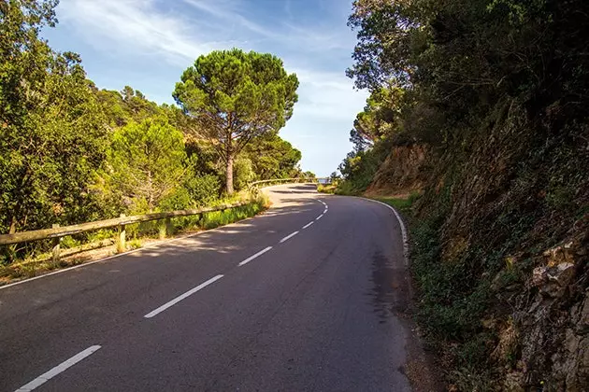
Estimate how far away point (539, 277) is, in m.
3.488
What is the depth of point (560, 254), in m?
3.498
